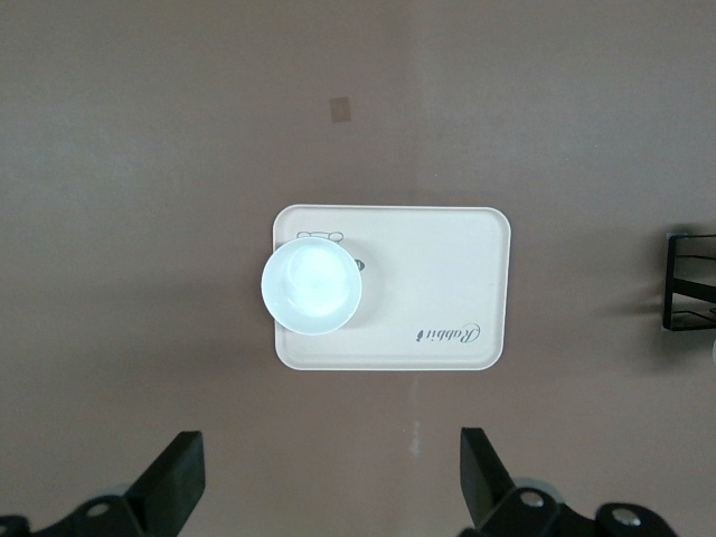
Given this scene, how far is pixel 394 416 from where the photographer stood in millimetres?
604

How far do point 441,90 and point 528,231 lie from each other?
0.697 ft

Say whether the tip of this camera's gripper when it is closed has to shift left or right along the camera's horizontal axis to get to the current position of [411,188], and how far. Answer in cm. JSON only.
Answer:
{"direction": "right", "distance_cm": 7.4}

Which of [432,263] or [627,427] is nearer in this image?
[432,263]

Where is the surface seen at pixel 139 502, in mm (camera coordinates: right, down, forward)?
(-58, 60, 112)

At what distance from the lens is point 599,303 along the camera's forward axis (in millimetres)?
588

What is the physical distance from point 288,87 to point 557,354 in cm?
50.1

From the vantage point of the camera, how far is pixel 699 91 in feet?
1.791

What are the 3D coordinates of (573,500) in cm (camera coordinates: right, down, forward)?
(31.3, 33.5, 63.4)

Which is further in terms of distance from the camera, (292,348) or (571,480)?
(571,480)

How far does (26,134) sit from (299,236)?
1.168 feet

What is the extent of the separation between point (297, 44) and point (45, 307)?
46.8cm

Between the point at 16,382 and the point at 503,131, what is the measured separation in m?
0.724

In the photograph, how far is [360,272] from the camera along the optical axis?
0.570m

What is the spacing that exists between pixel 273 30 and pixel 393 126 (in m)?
0.183

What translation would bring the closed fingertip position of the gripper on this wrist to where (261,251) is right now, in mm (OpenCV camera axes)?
(-119, -91, 397)

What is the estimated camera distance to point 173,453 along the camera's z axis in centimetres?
13.1

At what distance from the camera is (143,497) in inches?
4.46

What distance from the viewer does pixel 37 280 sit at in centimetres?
55.8

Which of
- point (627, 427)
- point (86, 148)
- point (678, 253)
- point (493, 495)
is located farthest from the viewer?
point (627, 427)

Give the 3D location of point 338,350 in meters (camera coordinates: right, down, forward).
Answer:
(-0.031, 0.104, 0.585)

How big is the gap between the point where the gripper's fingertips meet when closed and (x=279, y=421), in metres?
0.470

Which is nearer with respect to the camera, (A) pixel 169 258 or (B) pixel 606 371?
(A) pixel 169 258

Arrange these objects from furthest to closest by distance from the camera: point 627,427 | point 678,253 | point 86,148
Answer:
point 627,427
point 678,253
point 86,148

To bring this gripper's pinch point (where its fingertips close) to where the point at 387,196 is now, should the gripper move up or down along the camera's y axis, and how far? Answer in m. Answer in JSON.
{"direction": "up", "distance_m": 0.161}

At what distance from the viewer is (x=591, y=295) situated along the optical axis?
23.06 inches

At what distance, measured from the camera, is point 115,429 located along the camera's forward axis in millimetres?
594
